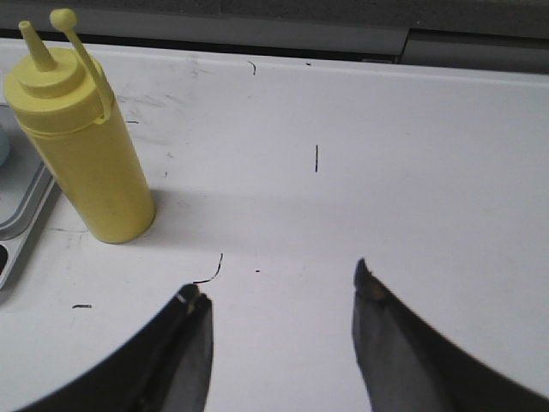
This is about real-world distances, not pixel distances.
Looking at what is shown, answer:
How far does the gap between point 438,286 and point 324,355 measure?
0.12m

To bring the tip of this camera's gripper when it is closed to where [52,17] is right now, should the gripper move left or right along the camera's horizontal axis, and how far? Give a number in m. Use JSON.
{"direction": "left", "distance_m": 0.108}

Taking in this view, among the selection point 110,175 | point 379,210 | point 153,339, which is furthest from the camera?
point 379,210

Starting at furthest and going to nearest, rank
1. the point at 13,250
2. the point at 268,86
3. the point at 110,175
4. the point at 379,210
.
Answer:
the point at 268,86 → the point at 379,210 → the point at 13,250 → the point at 110,175

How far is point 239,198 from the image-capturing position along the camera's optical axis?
0.42 meters

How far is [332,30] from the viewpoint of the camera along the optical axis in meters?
0.51

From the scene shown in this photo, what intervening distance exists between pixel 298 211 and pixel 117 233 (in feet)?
0.55

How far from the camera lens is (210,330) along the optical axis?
0.12 metres

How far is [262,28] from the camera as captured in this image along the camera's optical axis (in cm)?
52.0

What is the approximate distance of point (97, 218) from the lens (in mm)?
349

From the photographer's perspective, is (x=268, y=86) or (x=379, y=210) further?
(x=268, y=86)

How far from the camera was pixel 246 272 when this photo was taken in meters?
0.37

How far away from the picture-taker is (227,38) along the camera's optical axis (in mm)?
535

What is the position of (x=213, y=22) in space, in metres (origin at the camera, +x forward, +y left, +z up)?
(0.517, 0.072, 0.211)

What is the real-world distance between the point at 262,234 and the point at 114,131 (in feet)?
0.54

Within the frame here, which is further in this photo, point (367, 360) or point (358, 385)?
point (358, 385)

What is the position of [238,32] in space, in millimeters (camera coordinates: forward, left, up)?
(526, 41, 203)

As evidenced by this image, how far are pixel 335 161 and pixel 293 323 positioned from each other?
17.9cm

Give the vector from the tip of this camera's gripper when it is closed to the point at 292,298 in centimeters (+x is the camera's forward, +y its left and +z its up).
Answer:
(24.3, -1.5, -5.5)

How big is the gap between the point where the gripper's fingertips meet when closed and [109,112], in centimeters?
20.8

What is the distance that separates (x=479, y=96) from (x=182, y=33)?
37.1 cm

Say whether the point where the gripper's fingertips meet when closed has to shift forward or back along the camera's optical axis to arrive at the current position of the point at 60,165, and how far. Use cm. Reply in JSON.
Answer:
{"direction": "forward", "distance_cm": 17.4}

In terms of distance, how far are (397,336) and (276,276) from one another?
0.29 meters

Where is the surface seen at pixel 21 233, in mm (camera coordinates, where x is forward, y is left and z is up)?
(364, 214, -32)

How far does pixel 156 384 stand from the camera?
0.07m

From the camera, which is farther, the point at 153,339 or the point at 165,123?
the point at 165,123

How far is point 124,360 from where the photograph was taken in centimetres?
7.6
